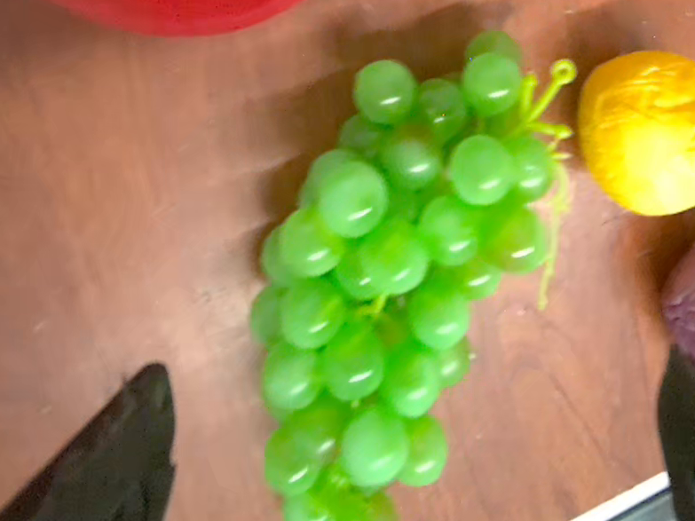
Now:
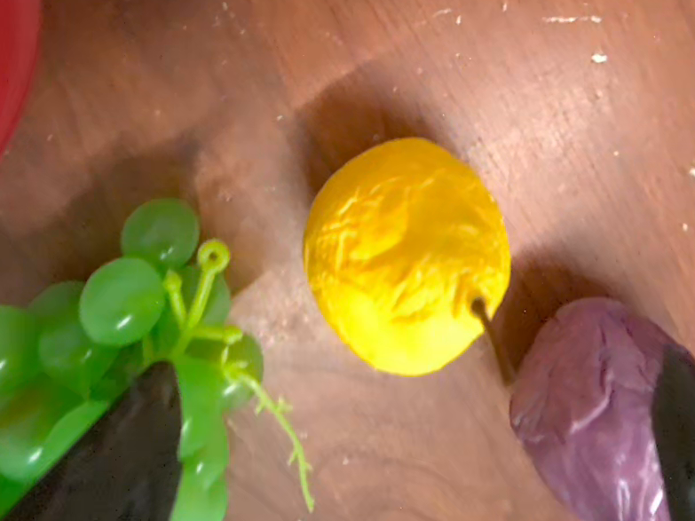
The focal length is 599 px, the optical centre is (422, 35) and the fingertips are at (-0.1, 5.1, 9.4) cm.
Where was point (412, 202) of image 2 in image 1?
out of view
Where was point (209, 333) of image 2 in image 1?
[542, 127]
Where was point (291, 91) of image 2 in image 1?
out of view
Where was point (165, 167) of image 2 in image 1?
[484, 18]
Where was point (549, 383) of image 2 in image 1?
out of view
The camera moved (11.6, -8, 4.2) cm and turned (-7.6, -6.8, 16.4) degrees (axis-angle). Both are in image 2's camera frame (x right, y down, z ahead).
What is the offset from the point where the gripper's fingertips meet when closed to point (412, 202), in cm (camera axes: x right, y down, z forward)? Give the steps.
Match in image 1: out of view, so can't triangulate
Estimated depth ≈ 14.7 cm
Right of the camera ≈ -0.2 cm
Down from the camera ≈ 3.8 cm
Offset = (right, down, depth) - fingertips = (-0.2, 3.8, 14.7) - (-0.1, 5.1, 9.4) = (-0.1, -1.3, 5.3) cm
Would the fingertips close on that exact spot? no
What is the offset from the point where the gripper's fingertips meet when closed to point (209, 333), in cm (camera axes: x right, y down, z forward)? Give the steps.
Match in image 1: (542, 127)
Lens distortion: small
Without the rotation = (542, 127) rotated by (7.6, 6.8, -16.4) degrees = (627, 1)
Shift in x = 627 - 209 = 418 px
Pixels from centre = 627 - 422 = 205 px
Depth = (focal length * move right - pixels from centre * move ahead) / shift = (599 * 11.6 - 205 * 4.2) / 418 = (6948.4 - 861) / 418 = 6087.4 / 418 = 14.6 cm
Right of the camera ≈ -5.2 cm
Down from the camera ≈ 6.8 cm
Offset = (right, down, depth) - fingertips = (-5.2, 6.8, 14.6) - (-0.1, 5.1, 9.4) = (-5.1, 1.7, 5.2) cm
Would the fingertips close on that exact spot? no
